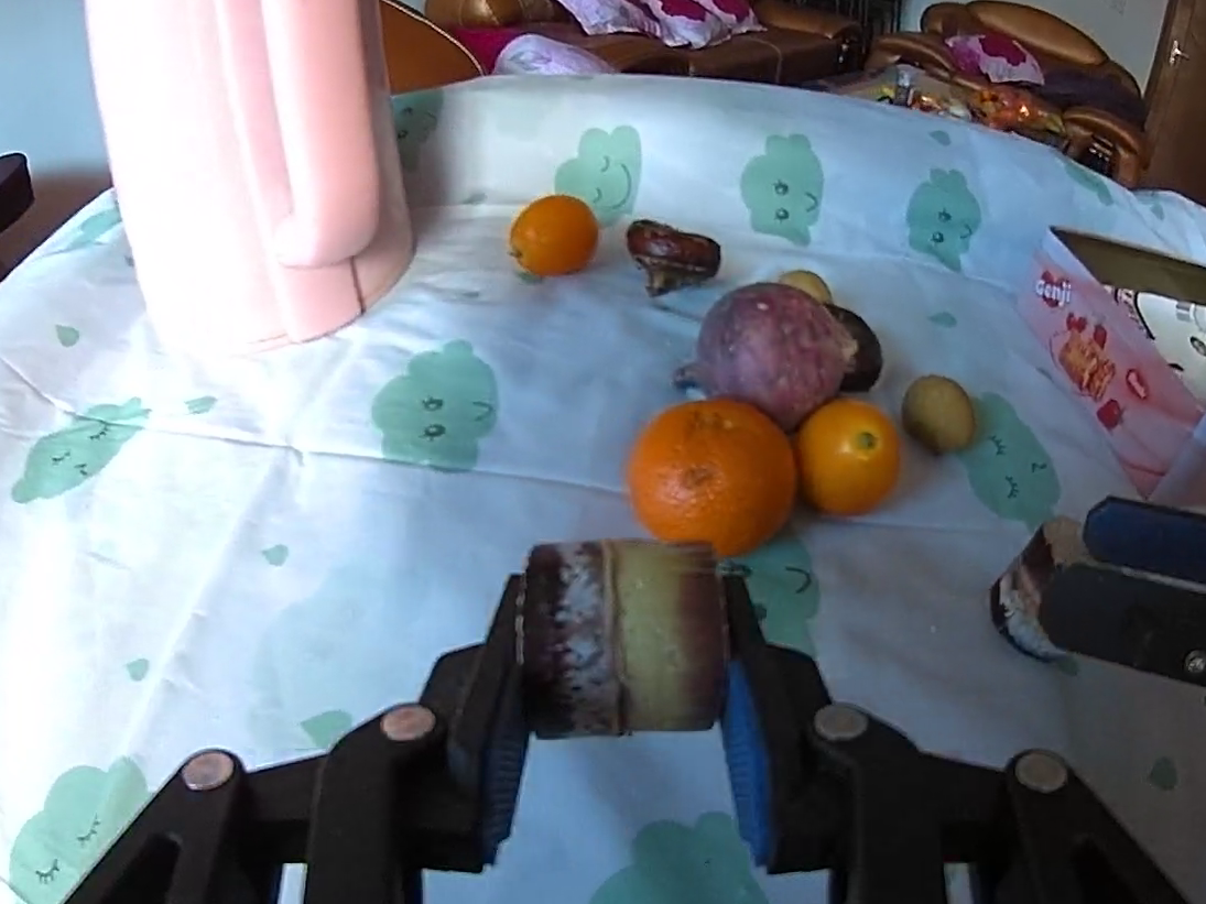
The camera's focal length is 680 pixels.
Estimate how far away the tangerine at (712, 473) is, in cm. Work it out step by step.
Physical span ~ 4.7 cm
Endpoints: (632, 450), (796, 497)
Span in the image = sqrt((796 - 632)**2 + (497 - 450)**2) = 171 px
Distance = focal length * physical span / span in the image = 680 * 4.7 / 171 = 18.7 cm
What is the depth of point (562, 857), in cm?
12.7
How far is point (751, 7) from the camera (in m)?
2.989
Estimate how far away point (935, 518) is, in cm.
20.6
